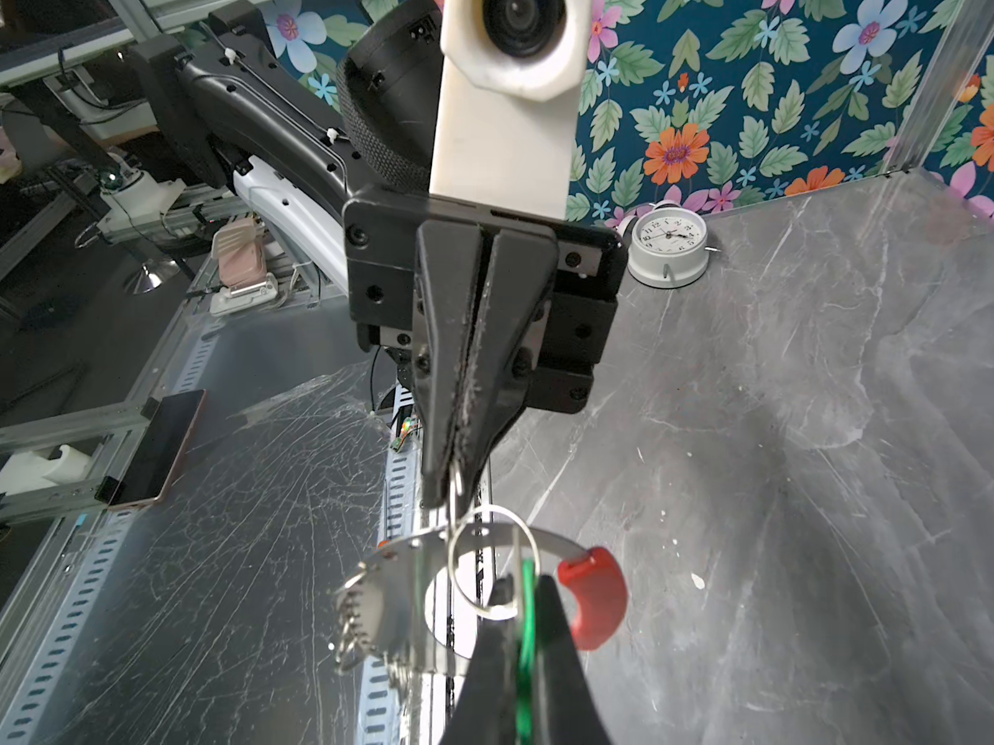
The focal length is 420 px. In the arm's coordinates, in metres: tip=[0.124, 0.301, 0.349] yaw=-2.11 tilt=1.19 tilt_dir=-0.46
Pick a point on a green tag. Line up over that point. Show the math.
Green tag: at (525, 619)
Spot straight below the gripper: (516, 597)
Error right in the image ≈ 0.004 m
Error up in the image ≈ -0.007 m
Image right, in the arm's axes = (cos(yaw), sin(yaw)) = (cos(-2.11), sin(-2.11)) = (-0.513, -0.858)
Image up, in the arm's axes = (-sin(yaw), cos(yaw)) = (0.858, -0.513)
Move = error right × image right + error up × image up = 0.004 × (-0.513, -0.858) + (-0.007) × (0.858, -0.513) = (-0.008, 0.000) m
New position = tip + move = (0.124, 0.301) + (-0.008, 0.000) = (0.116, 0.301) m
Length of the move = √((-0.008)² + 0.000²) = 0.008 m
Lined up already (within 0.02 m)? 0.008 < 0.02, so yes
